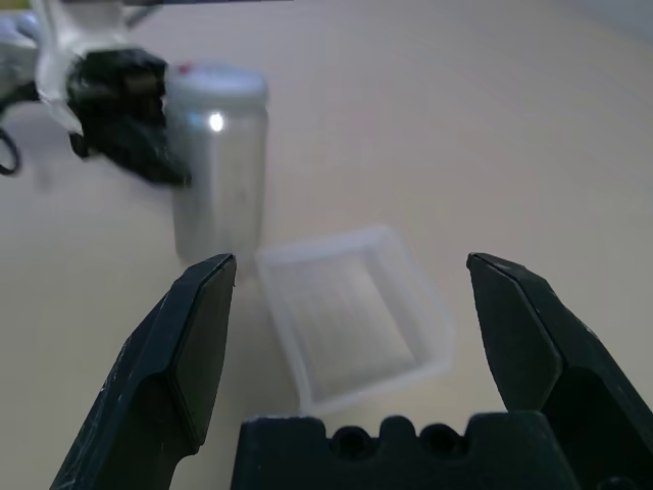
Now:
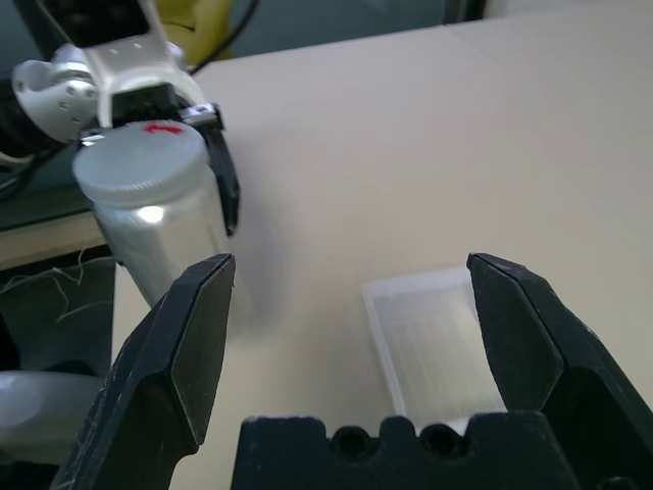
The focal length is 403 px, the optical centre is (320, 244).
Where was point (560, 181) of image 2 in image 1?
[446, 149]
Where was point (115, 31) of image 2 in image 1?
out of view
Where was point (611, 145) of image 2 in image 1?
[486, 118]
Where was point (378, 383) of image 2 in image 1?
[277, 359]
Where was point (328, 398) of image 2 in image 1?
[222, 382]
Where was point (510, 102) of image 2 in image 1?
[398, 72]
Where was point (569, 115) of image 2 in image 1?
[450, 89]
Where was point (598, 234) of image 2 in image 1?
[480, 198]
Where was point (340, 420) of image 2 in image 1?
[237, 404]
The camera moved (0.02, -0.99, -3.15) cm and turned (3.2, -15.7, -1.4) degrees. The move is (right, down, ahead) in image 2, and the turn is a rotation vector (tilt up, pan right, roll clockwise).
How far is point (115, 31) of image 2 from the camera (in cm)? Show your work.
In image 1: out of view, so can't triangulate
Depth ~ 20.1 cm
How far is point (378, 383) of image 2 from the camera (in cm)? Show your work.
In image 1: (277, 359)
Lens distortion: small
Corrected for the turn = (277, 359) rotated by (-3.2, 15.7, 1.4) degrees = (385, 385)
Disparity in x = 385 - 378 = 7 px, too small to triangulate
Depth ~ 28.2 cm
